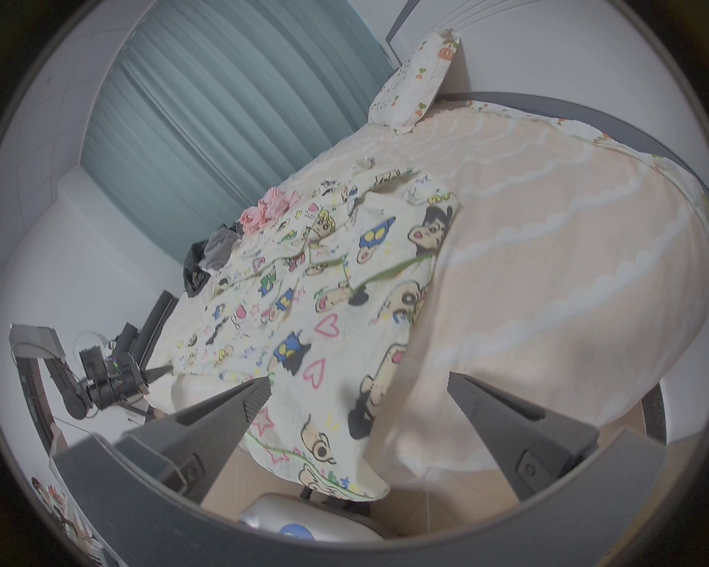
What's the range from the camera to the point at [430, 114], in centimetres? 46.7 centimetres
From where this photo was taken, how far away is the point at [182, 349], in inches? 15.5 inches
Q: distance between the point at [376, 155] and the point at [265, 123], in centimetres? 141.1 centimetres
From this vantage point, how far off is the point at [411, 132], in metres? 0.459 metres
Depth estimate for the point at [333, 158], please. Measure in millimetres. 668 millimetres
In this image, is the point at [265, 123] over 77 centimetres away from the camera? yes
